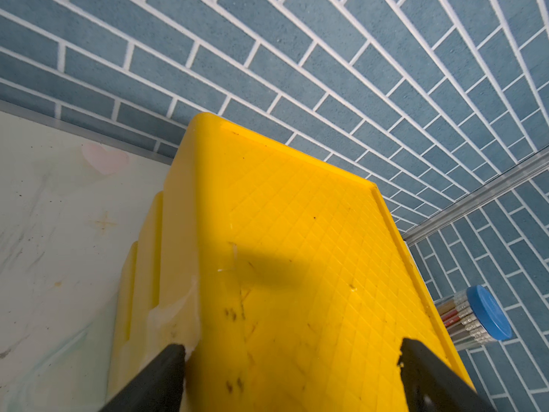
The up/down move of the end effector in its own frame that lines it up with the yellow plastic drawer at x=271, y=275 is 0.3 cm up.
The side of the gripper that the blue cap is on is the right.
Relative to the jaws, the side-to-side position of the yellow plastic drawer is 1.0 cm to the left.
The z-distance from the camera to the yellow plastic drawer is 12.2 cm.
